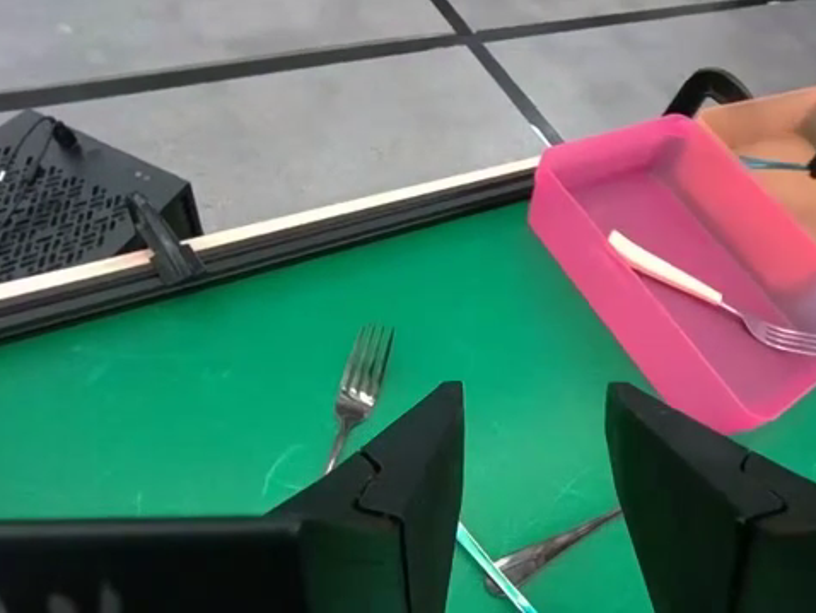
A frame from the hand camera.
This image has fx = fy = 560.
hand lateral shift for the thin dark fork @ <367, 362> = 0.089 meters left
end effector to the thin dark fork @ <367, 362> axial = 0.235 meters
